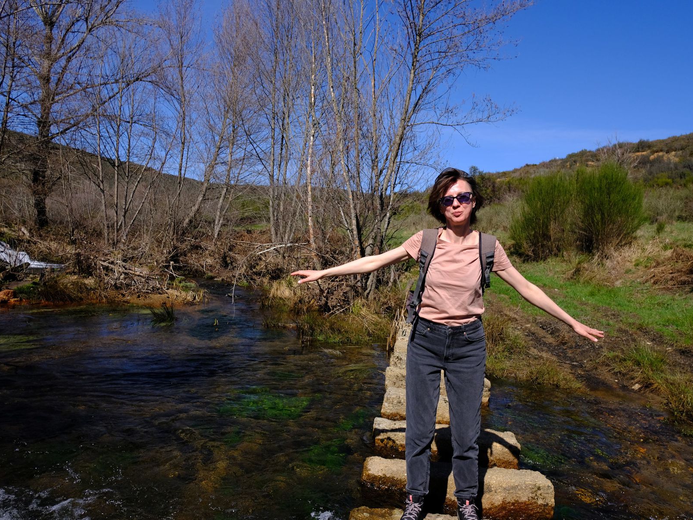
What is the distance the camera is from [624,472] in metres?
4.21

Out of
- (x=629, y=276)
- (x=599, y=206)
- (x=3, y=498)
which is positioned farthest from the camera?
(x=599, y=206)

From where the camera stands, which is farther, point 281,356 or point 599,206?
point 599,206

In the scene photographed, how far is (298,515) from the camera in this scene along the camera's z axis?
3.47 meters

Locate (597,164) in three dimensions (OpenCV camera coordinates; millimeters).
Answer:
(9480, -3585, 18313)

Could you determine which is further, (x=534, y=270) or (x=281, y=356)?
(x=534, y=270)

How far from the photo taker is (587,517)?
3506 millimetres

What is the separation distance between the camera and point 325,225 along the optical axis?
509 inches

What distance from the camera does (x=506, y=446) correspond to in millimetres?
3902

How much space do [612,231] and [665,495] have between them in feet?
42.6

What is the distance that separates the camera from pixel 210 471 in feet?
13.4

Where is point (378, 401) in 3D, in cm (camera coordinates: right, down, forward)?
(39, 172, 592)

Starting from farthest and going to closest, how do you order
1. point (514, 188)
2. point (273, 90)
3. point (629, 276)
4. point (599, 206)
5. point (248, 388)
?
point (514, 188) → point (273, 90) → point (599, 206) → point (629, 276) → point (248, 388)

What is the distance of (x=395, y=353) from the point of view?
621 cm

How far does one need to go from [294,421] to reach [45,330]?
20.3 feet

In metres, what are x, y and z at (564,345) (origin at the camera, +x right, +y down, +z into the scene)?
(3.75, 1.46, 8.34)

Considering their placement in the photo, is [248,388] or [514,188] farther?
[514,188]

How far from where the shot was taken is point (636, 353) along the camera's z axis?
279 inches

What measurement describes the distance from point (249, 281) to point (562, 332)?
31.7 ft

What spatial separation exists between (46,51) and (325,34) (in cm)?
1020

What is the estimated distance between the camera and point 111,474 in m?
4.00

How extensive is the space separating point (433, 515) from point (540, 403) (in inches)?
138

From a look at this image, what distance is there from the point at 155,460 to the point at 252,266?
12505 mm
